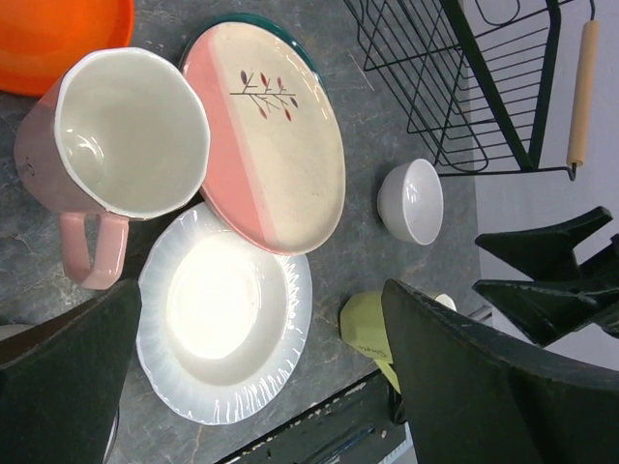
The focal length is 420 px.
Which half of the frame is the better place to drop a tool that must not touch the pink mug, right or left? right
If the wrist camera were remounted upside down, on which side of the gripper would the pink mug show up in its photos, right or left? right
